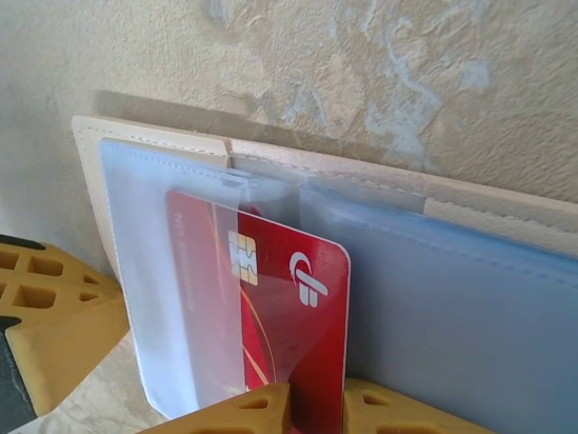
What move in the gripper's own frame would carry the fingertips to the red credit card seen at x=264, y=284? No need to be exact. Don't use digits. left by one centimetre, up by three centimetres, forward by one centimetre
